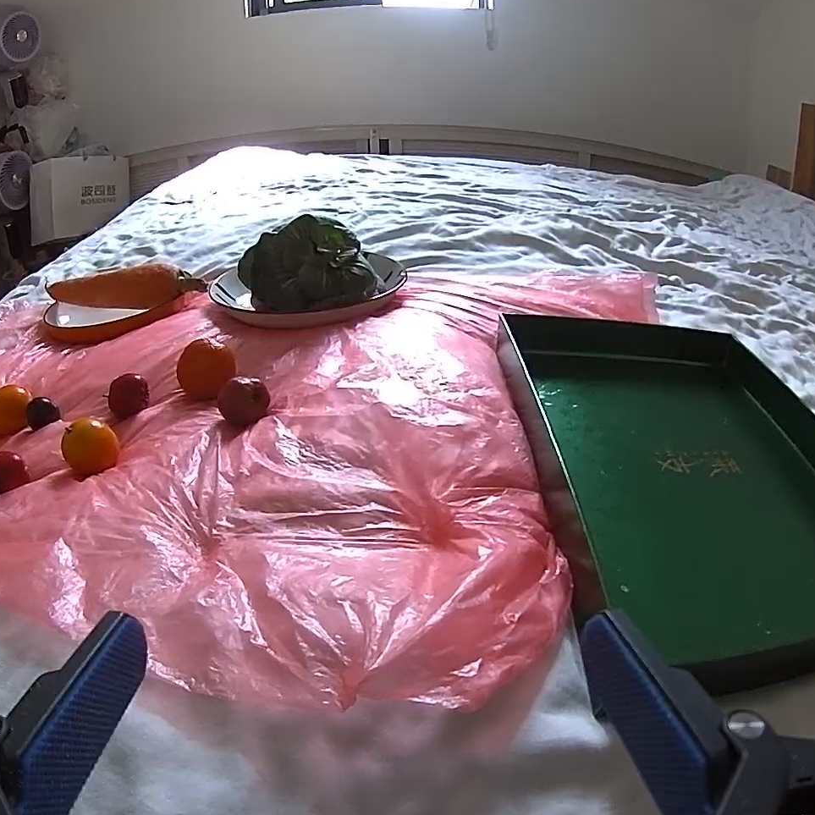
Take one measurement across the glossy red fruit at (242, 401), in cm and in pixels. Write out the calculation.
True size ≈ 3.4 cm
Edge pixels: (217, 401), (270, 401)
Size in the image = 270 − 217 = 53 px
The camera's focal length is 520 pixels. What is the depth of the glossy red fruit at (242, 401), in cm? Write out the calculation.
Depth = focal length × true size ÷ size in the image = 520 × 3.4 ÷ 53 = 33.4 cm
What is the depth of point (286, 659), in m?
0.172
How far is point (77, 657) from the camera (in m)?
0.084
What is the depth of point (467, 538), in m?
0.225
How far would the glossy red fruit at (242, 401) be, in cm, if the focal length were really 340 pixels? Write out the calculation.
Depth = focal length × true size ÷ size in the image = 340 × 3.4 ÷ 53 = 21.8 cm
